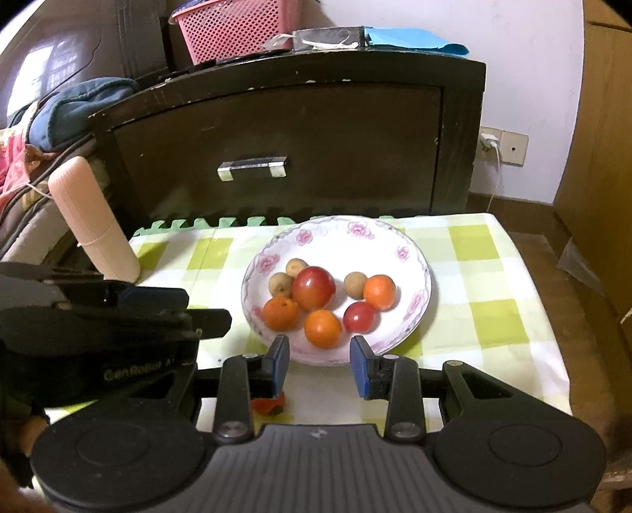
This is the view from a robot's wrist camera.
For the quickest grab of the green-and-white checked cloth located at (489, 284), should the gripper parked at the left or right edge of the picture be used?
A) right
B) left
A
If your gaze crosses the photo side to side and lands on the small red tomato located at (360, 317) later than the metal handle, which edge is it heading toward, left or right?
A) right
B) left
A
